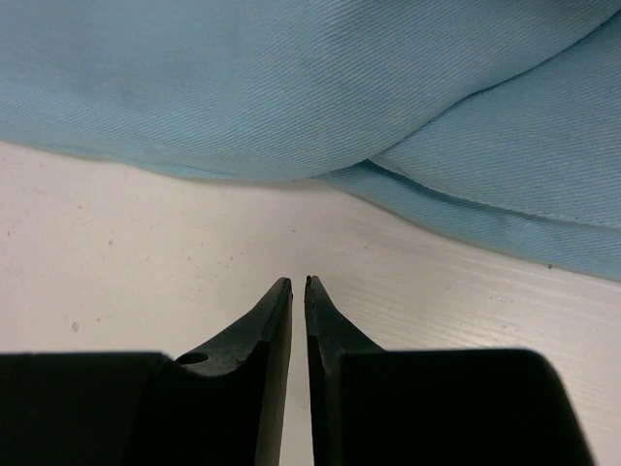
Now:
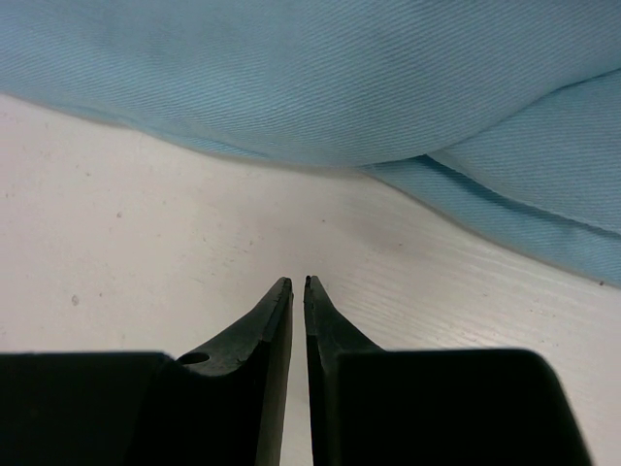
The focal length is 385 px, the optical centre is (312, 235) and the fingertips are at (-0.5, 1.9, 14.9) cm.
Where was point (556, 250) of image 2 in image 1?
[496, 238]
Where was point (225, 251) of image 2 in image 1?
[209, 268]
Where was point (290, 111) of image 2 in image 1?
[242, 133]
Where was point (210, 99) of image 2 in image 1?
[174, 129]
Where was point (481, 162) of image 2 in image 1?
[413, 163]
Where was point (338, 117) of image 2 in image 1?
[282, 135]
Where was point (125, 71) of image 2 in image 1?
[101, 111]
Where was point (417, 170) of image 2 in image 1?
[366, 175]
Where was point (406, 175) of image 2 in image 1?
[358, 181]
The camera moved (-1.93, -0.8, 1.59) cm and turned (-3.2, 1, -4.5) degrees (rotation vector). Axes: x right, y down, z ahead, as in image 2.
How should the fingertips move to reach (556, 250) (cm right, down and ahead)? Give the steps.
Match in image 1: (496, 238)
Lens distortion: small
Corrected for the turn = (496, 238) rotated by (3.2, -1, 4.5) degrees = (488, 231)
Parallax in x = 488 - 556 = -68 px
Pixels from centre = 488 - 312 = 176 px
Depth = (focal length * move right - pixels from centre * move ahead) / parallax = (385 * (-1.93) - 176 * 1.59) / (-68) = (-743.05 - 279.84) / (-68) = -1022.89 / (-68) = 15.0 cm
Right of the camera ~ 9.7 cm
Down from the camera ~ 0.6 cm
Offset = (right, down, depth) - fingertips = (9.7, 0.6, 15.0) - (-0.5, 1.9, 14.9) = (10.2, -1.3, 0.1) cm
Would the fingertips close on that exact spot? no
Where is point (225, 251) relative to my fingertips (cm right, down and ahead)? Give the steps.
Match in image 1: (209, 268)
Lens distortion: small
Corrected for the turn = (209, 268) rotated by (3.2, -1, 4.5) degrees = (201, 238)
Parallax in x = 201 - 225 = -24 px
Pixels from centre = 201 - 312 = -111 px
Depth = (focal length * move right - pixels from centre * move ahead) / parallax = (385 * (-1.93) - (-111) * 1.59) / (-24) = (-743.05 - (-176.49)) / (-24) = -566.56 / (-24) = 23.6 cm
Right of the camera = (x - centre x) * depth / focal length = (225 - 312) * 23.6 / 385 = -5.3 cm
Down from the camera = (y - centre y) * depth / focal length = (251 - 235) * 23.6 / 385 = 1.0 cm
Offset = (right, down, depth) - fingertips = (-5.3, 1.0, 23.6) - (-0.5, 1.9, 14.9) = (-4.8, -0.9, 8.7) cm
Would the fingertips close on that exact spot? no
